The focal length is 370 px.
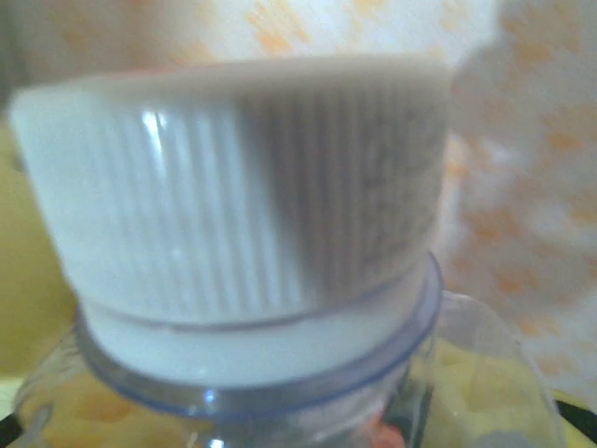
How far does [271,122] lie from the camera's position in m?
0.182

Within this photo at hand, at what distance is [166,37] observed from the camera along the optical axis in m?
0.367

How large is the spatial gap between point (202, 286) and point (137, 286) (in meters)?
0.037

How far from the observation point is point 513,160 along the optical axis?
36.1 cm

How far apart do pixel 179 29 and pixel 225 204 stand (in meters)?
0.265

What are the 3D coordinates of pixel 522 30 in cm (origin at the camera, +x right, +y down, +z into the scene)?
(18.4, -15.7, 29.3)

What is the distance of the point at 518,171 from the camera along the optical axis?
0.366 meters

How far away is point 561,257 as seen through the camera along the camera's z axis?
0.415m

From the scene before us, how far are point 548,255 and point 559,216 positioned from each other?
0.057 m

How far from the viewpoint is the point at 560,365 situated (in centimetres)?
52.6

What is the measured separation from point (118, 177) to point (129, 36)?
10.86 inches

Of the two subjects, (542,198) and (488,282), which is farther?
(488,282)

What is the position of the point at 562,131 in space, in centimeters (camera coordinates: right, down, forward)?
(24.6, -8.6, 33.3)

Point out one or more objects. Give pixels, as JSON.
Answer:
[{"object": "clear bottle", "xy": [242, 215]}]

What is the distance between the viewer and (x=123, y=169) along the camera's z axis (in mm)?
175

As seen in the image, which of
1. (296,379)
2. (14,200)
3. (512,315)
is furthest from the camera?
(512,315)

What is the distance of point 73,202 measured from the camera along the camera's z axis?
19.2 centimetres

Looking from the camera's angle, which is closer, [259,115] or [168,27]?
[259,115]
